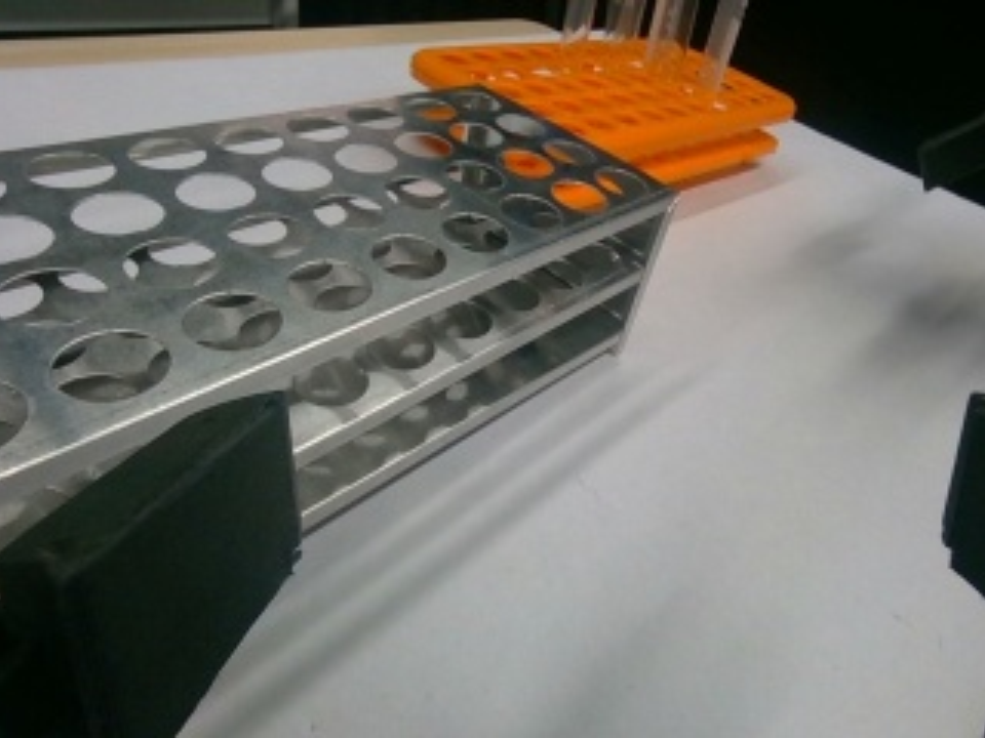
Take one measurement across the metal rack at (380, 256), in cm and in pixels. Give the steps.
True span: about 12.5 cm
Edge pixels: (252, 117), (310, 531)
Apparent span = sqrt((310 - 252)^2 + (531 - 117)^2) = 418 px
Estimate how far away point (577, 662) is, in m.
0.177
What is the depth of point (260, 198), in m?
0.172
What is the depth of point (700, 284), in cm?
33.9
